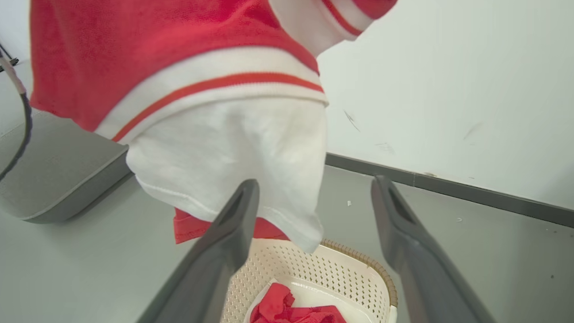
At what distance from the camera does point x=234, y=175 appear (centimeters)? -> about 13 centimeters
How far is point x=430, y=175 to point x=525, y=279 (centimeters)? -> about 26 centimeters
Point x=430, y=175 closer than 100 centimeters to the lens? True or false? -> true
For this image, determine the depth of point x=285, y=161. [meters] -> about 0.12 meters
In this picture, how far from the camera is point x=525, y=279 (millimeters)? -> about 480 millimeters
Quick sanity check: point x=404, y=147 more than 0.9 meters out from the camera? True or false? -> false
